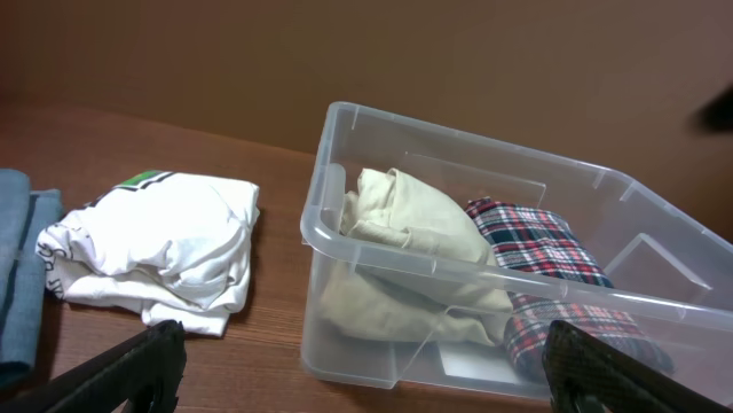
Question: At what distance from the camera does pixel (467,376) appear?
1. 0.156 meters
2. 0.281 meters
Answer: 2.

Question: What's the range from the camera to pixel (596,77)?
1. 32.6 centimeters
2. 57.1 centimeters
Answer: 2.

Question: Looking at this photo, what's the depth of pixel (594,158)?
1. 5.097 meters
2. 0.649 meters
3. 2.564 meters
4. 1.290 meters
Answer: 2.

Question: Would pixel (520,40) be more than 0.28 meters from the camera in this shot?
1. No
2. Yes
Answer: 2.

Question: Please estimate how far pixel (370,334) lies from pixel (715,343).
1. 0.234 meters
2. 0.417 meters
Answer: 1.

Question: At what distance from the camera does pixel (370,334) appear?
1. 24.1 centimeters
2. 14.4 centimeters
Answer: 1.

